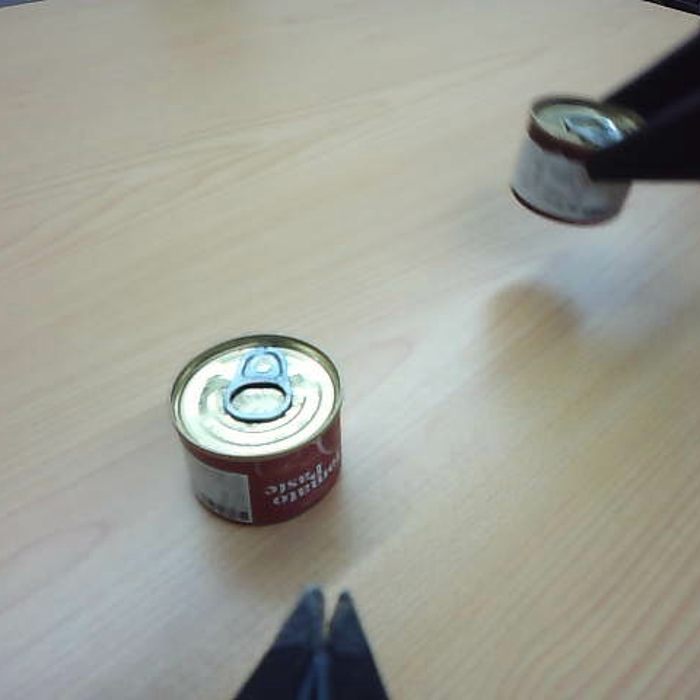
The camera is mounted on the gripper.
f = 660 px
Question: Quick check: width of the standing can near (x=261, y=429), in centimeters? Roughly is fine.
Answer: 5 cm wide.

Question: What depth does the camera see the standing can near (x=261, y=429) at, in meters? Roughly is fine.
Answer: 0.20 m or so.

